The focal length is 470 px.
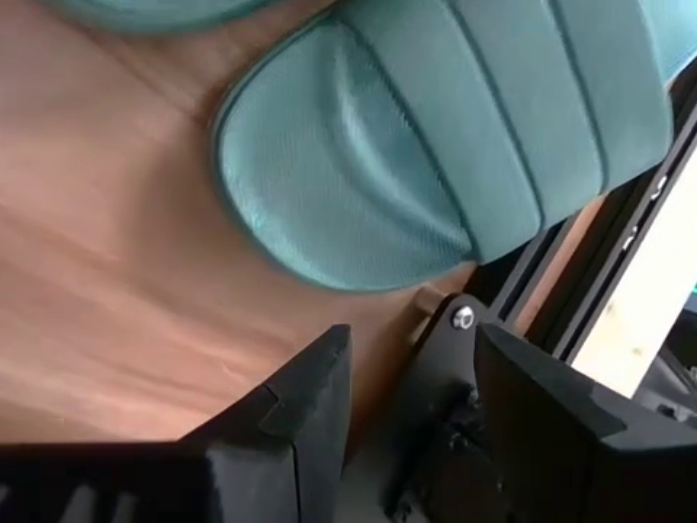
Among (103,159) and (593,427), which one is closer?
(593,427)

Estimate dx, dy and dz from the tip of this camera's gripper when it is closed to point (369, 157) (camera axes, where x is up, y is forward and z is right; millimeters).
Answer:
(52, 41, -9)

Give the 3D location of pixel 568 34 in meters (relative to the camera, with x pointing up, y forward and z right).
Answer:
(0.064, 0.129, 0.062)

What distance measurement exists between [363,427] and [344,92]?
0.141 meters

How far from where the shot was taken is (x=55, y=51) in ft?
0.429

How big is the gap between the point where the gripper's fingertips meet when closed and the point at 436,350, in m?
0.085

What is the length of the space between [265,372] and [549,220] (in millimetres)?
118

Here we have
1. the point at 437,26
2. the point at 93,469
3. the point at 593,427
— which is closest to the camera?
the point at 93,469

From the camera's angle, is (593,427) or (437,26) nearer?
(593,427)

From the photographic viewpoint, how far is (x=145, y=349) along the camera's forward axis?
0.524 feet

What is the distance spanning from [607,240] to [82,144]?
0.234 meters

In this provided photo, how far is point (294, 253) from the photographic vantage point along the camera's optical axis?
0.504 feet

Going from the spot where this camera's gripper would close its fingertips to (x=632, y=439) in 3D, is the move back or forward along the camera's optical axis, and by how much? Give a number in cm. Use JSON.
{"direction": "back", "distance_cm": 5.2}

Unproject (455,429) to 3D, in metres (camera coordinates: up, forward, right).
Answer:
(-0.064, 0.178, 0.041)

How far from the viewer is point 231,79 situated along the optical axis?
15.3 cm

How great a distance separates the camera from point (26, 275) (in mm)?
139

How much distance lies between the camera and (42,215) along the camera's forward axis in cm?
13.8

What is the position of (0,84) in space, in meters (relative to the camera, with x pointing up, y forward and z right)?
(0.046, 0.127, -0.091)

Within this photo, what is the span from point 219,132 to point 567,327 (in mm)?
189

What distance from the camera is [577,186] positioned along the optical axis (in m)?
0.153

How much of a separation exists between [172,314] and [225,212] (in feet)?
0.126

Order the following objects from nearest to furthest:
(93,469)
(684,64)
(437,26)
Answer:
(93,469)
(437,26)
(684,64)

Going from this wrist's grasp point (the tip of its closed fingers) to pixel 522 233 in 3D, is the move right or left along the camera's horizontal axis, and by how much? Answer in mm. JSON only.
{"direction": "right", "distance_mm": 44}

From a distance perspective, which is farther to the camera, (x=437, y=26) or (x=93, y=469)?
(x=437, y=26)

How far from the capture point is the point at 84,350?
0.151 m

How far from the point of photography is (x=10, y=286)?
13.8 cm

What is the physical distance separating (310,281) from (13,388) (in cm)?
9.3
